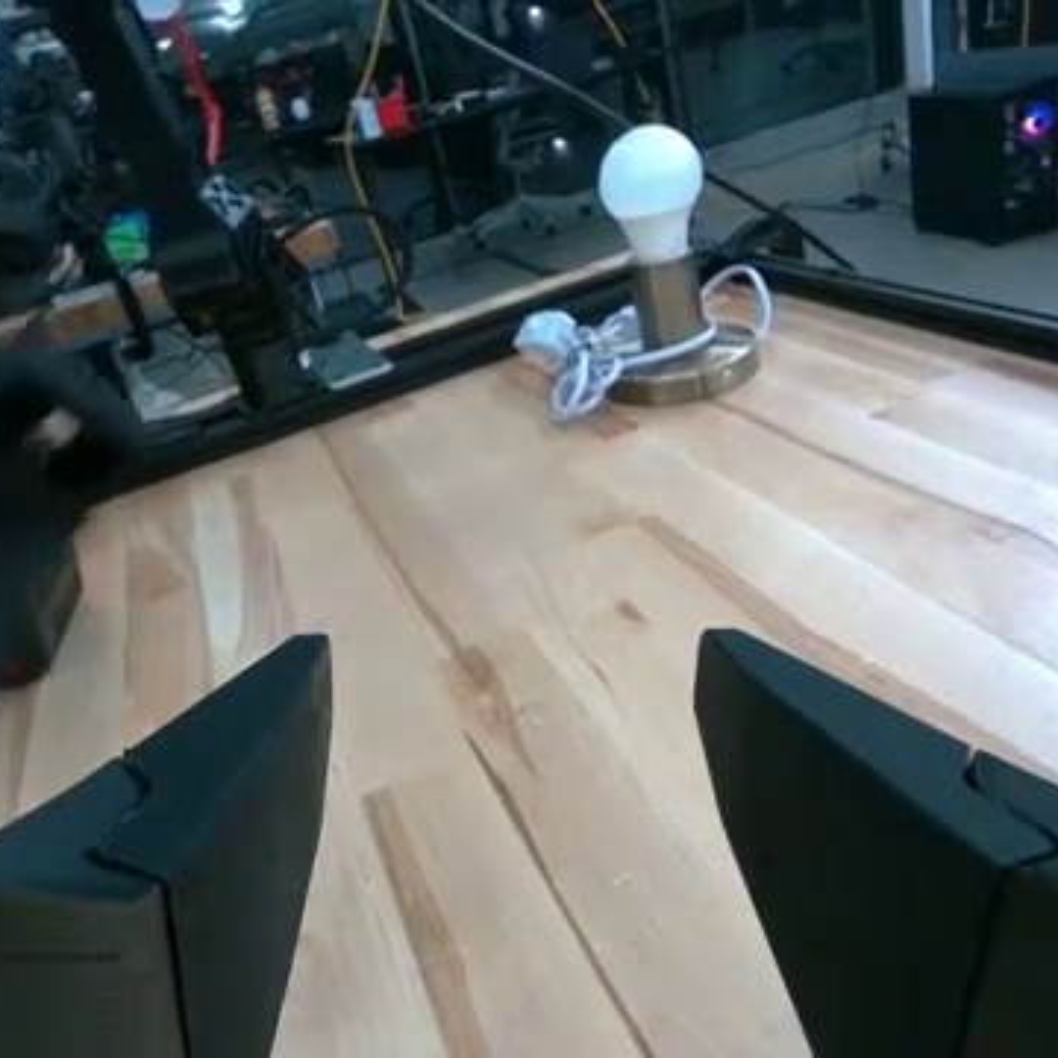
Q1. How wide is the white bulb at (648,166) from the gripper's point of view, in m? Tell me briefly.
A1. Side to side, the width of the white bulb at (648,166) is about 0.058 m.

